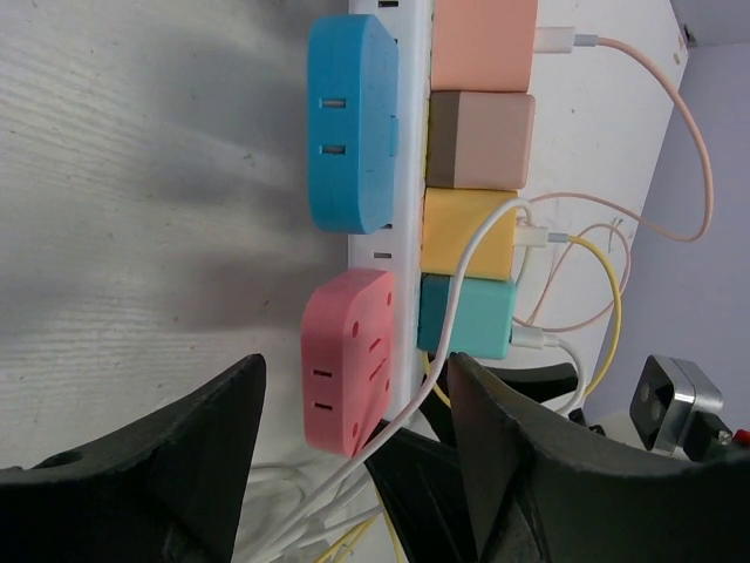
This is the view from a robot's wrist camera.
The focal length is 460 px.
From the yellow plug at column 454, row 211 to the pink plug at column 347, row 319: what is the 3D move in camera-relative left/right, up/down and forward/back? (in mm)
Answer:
left 43; down 43; back 49
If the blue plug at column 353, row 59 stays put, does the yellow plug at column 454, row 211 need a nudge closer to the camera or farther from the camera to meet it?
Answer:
closer
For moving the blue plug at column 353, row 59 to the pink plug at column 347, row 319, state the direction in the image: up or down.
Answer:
down
